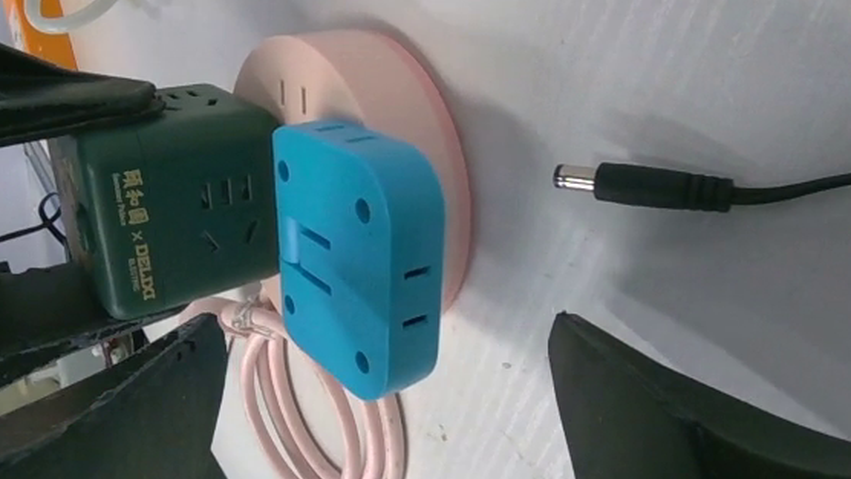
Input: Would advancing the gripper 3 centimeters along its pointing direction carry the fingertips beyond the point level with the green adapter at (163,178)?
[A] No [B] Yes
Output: [A] No
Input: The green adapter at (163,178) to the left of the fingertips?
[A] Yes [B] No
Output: [A] Yes
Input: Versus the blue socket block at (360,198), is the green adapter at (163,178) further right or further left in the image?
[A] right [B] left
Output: [B] left
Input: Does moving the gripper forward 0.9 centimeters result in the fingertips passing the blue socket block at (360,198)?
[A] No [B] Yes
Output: [A] No
